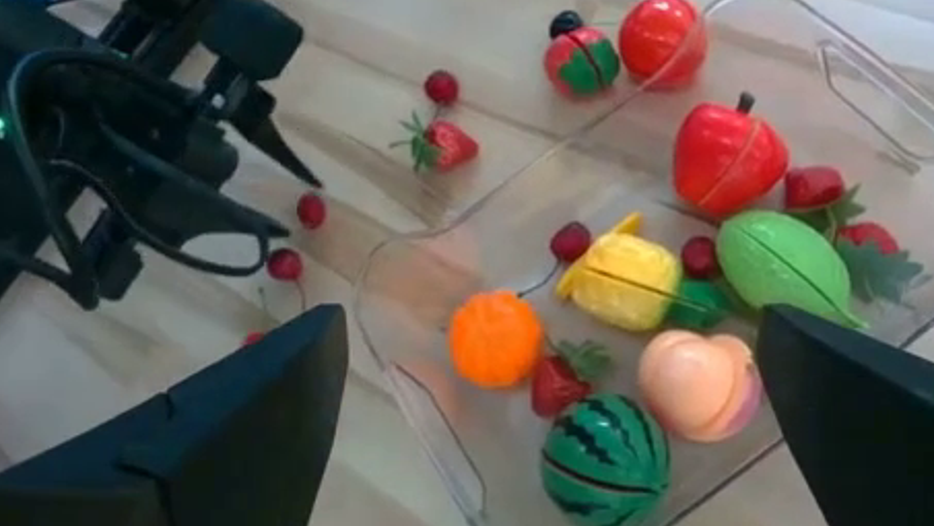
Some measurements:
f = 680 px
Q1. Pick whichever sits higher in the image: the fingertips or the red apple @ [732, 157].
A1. the red apple @ [732, 157]

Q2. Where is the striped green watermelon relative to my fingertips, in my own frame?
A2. 3.2 cm to the right, then 15.0 cm down, then 14.4 cm forward

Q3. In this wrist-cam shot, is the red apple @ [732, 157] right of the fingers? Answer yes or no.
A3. yes

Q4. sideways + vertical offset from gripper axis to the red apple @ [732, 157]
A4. 10.5 cm to the right, then 3.6 cm down

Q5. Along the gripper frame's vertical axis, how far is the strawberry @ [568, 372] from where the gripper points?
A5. 14.2 cm down

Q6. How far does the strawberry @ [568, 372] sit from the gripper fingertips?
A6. approximately 25.0 cm

